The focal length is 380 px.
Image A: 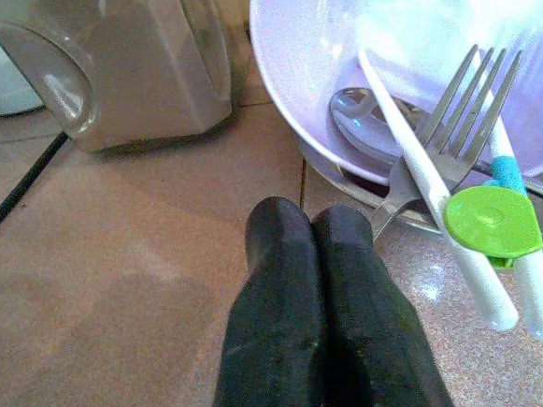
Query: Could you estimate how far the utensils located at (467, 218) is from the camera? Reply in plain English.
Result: Around 10.2 cm.
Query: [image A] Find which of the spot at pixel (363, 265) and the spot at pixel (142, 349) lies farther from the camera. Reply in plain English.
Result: The spot at pixel (142, 349) is deeper.
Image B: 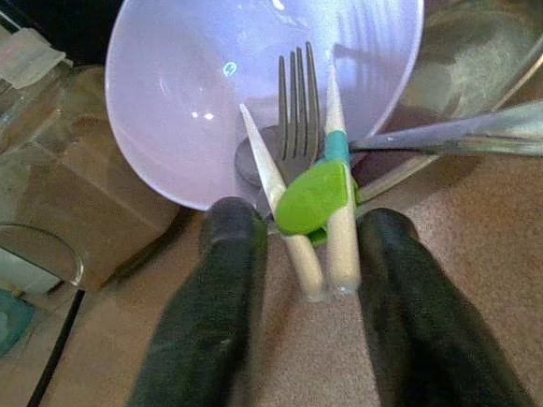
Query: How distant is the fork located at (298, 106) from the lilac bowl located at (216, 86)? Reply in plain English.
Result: Around 6.3 cm.
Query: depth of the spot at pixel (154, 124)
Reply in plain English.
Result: About 18.5 cm.
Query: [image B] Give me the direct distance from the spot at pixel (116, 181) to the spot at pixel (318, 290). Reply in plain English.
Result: The distance is about 18.4 cm.
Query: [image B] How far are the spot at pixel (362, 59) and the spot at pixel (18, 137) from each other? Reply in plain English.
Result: Roughly 18.9 cm.
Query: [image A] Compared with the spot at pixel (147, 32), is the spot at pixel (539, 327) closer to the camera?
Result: yes
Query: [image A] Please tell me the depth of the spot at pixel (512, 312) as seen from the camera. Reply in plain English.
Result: 8.5 cm, roughly.
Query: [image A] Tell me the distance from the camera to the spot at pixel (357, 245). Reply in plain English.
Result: 8.0 cm or so.
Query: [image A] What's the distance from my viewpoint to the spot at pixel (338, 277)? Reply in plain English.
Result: Depth: 7.0 cm.
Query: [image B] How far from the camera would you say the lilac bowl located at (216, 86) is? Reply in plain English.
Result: 20.3 cm.
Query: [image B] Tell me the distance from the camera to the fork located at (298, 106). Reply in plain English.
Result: 16.1 cm.
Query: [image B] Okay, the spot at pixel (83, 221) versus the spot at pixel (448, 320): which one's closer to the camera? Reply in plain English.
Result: The spot at pixel (448, 320) is closer to the camera.
